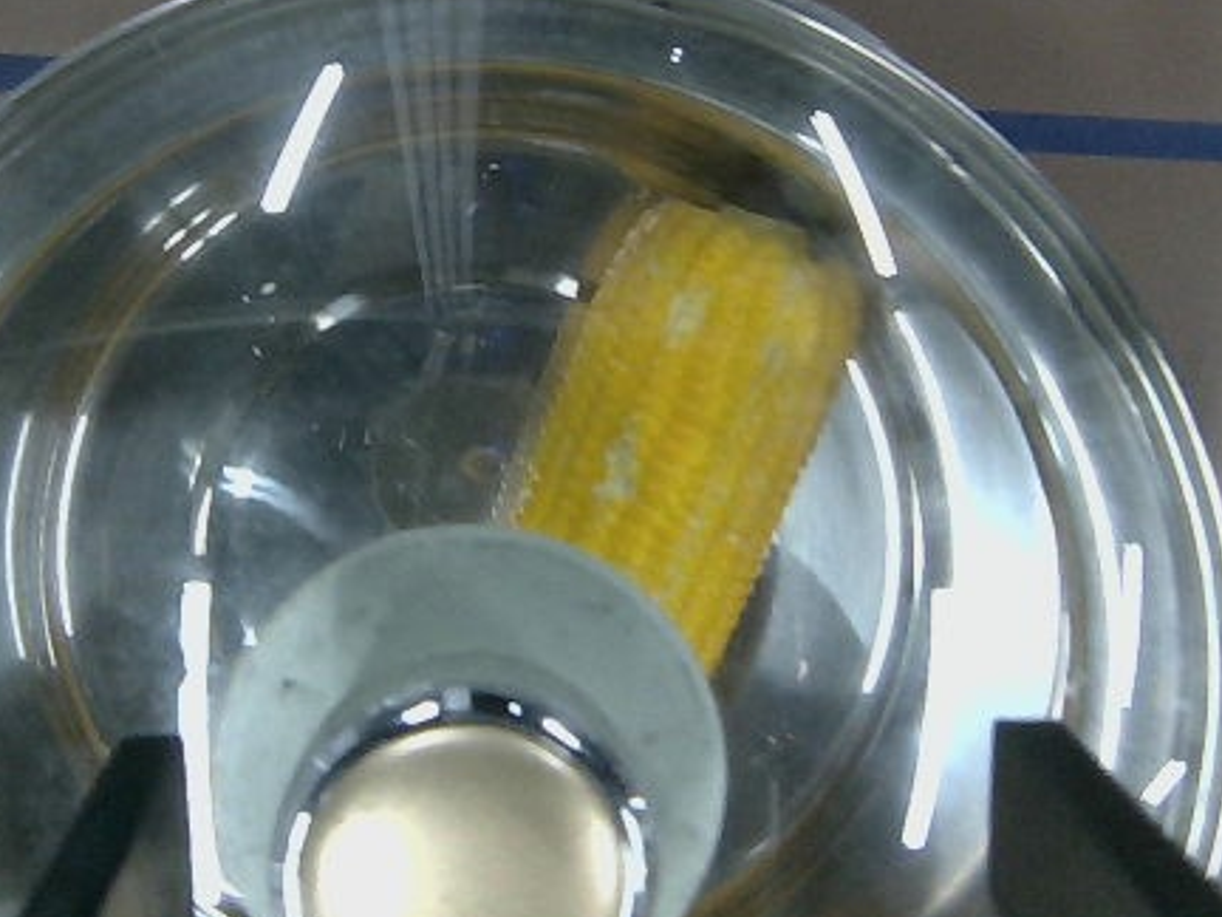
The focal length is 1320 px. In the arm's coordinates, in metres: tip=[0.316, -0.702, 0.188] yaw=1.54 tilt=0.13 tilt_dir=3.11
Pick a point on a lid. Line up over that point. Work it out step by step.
Lid: pixel (117, 423)
Where the gripper would land: (580, 754)
Offset right in the picture ≈ -0.087 m
Offset up in the picture ≈ 0.032 m
Picture right, in the arm's axes = (cos(yaw), sin(yaw)) = (cos(1.54), sin(1.54)) = (0.031, 1.000)
Picture up, in the arm's axes = (-sin(yaw), cos(yaw)) = (-1.000, 0.031)
Move = offset right · picture right + offset up · picture up = -0.087 · (0.031, 1.000) + 0.032 · (-1.000, 0.031) = (-0.035, -0.086) m
Goal = tip + move = (0.316, -0.702) + (-0.035, -0.086) = (0.281, -0.788) m
Length of the move = √((-0.035)² + (-0.086)²) = 0.093 m
Lined up to begin with (within 0.02 m)? 0.093 ≥ 0.02, so no
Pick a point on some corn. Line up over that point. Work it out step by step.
Corn: pixel (694, 377)
Where the gripper would land: (580, 754)
Offset right in the picture ≈ 0.028 m
Offset up in the picture ≈ 0.040 m
Picture right, in the arm's axes = (cos(yaw), sin(yaw)) = (cos(1.54), sin(1.54)) = (0.031, 1.000)
Picture up, in the arm's axes = (-sin(yaw), cos(yaw)) = (-1.000, 0.031)
Move = offset right · picture right + offset up · picture up = 0.028 · (0.031, 1.000) + 0.040 · (-1.000, 0.031) = (-0.039, 0.029) m
Goal = tip + move = (0.316, -0.702) + (-0.039, 0.029) = (0.277, -0.673) m
Length of the move = √((-0.039)² + 0.029²) = 0.049 m
Lined up to begin with (within 0.02 m)? 0.049 ≥ 0.02, so no
